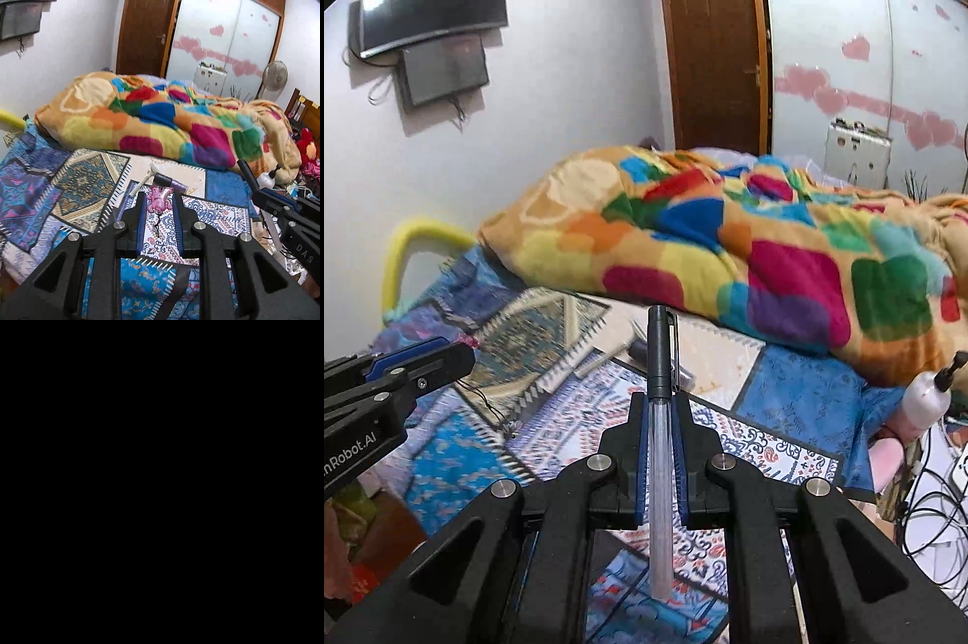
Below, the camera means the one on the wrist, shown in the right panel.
Is pixel (707, 583) farther from the camera than pixel (516, 152), or is it the other way around?
A) pixel (707, 583) B) pixel (516, 152)
B)
Depth to the pen at (662, 357), please.
A) 132 millimeters B) 250 millimeters C) 69 millimeters D) 37 millimeters
A)
For this image, determine the depth of pixel (724, 139).
A) 2272 millimeters B) 4851 millimeters
A)
Does the camera see pixel (724, 147) at a greater distance than pixel (667, 385)?
A) No B) Yes
B)
